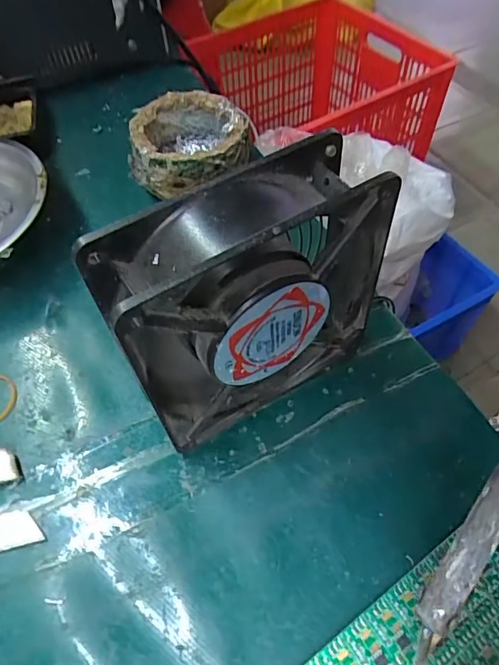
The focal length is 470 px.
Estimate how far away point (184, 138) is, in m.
0.323
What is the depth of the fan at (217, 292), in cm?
21.4
